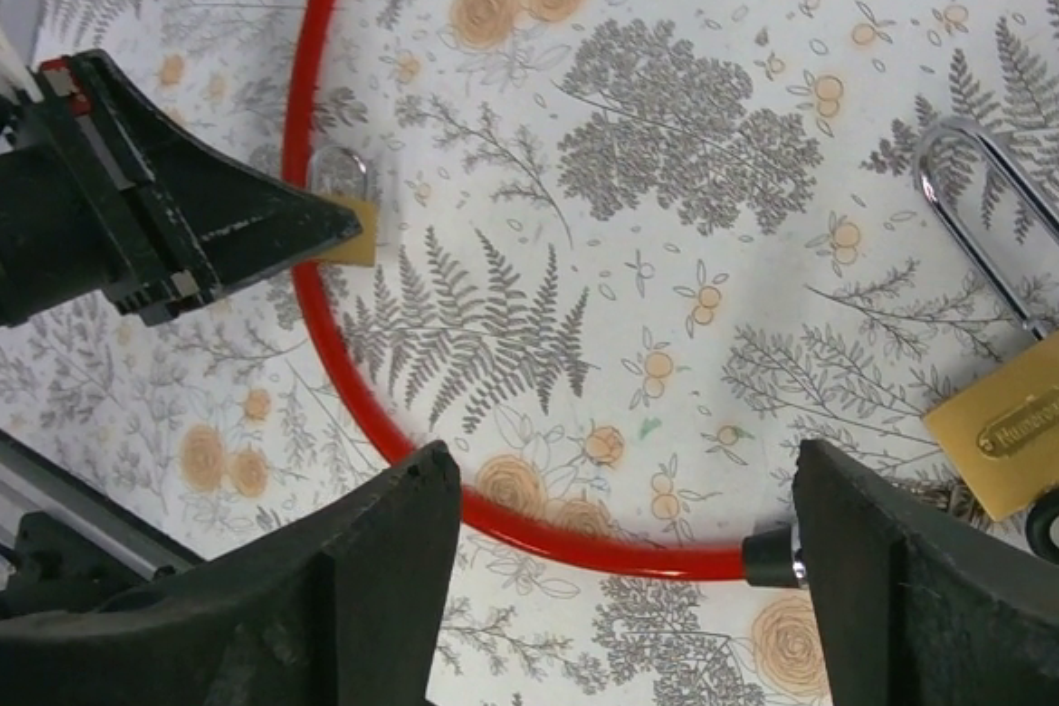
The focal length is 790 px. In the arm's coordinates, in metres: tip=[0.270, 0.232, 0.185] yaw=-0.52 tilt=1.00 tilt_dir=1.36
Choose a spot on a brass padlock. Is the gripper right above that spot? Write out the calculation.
Brass padlock: at (1036, 424)
Spot straight below the gripper: (822, 429)
Gap right in the picture ≈ 0.076 m
Gap up in the picture ≈ 0.003 m
Picture right, in the arm's axes = (cos(yaw), sin(yaw)) = (cos(-0.52), sin(-0.52)) = (0.868, -0.497)
Picture up, in the arm's axes = (-sin(yaw), cos(yaw)) = (0.497, 0.868)
Move = gap right × picture right + gap up × picture up = 0.076 × (0.868, -0.497) + 0.003 × (0.497, 0.868) = (0.067, -0.035) m
New position = tip + move = (0.270, 0.232) + (0.067, -0.035) = (0.337, 0.197) m
Length of the move = √(0.067² + (-0.035)²) = 0.076 m
Lined up (within 0.02 m)? 0.076 ≥ 0.02, so no
